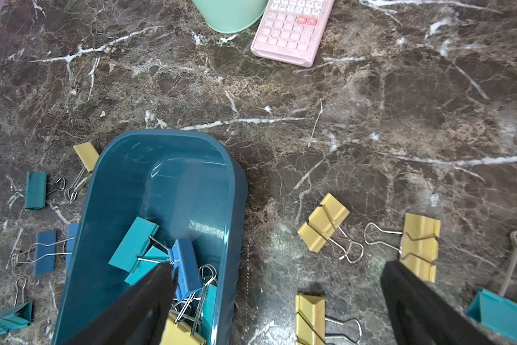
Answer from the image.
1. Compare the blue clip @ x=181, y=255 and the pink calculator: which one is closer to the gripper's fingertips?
blue clip
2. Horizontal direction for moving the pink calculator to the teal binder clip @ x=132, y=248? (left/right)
left
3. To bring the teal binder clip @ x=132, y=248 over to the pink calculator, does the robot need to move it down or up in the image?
up
